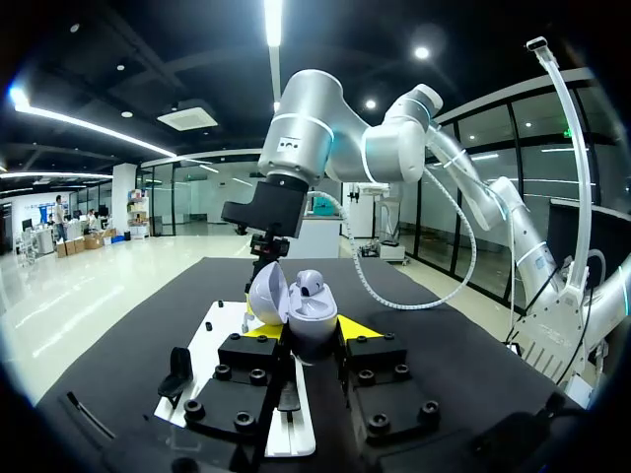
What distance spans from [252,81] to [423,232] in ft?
11.967

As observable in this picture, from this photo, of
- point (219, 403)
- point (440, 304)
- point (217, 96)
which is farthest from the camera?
point (217, 96)

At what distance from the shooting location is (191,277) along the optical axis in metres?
0.500

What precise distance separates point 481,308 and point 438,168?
2.305 meters

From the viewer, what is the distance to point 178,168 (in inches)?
181.04

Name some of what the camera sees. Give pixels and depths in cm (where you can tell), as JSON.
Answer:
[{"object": "black table", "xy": [443, 364], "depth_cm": 20.7}, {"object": "black stand", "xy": [176, 372], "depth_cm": 14.8}, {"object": "white board", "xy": [223, 334]}, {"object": "lavender earbud case", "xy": [302, 323], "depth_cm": 10.4}]

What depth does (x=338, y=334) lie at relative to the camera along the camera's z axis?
0.110m

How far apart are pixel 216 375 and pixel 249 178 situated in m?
5.358

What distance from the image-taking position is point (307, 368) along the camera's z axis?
22.3 centimetres

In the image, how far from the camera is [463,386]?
0.156m

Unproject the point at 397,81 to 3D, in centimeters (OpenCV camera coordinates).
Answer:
(111.0, -222.2, 211.6)

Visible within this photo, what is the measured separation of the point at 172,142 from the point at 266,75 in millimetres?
3302

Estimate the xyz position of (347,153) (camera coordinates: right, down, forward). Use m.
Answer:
(0.046, -0.137, 0.306)

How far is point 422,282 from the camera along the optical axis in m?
2.307

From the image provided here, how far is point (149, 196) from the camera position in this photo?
4479mm

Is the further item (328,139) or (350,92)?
(350,92)

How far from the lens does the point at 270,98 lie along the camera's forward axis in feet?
9.140

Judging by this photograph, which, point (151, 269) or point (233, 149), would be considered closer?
point (151, 269)
